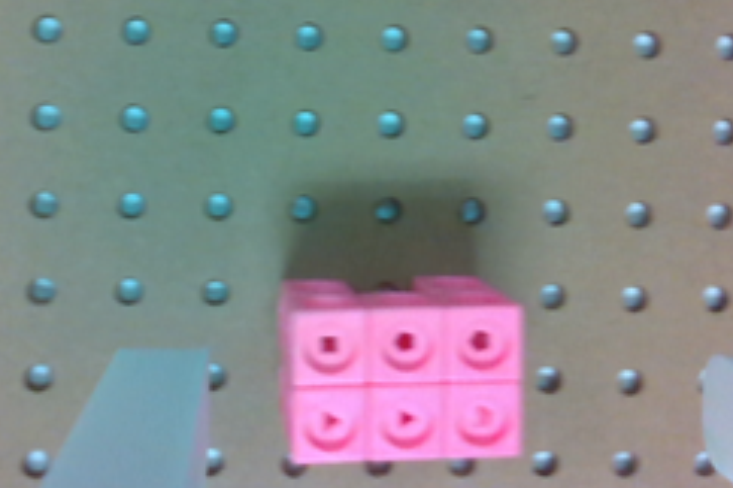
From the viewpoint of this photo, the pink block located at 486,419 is 9.6in away.
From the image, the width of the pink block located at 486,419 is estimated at 0.8in.
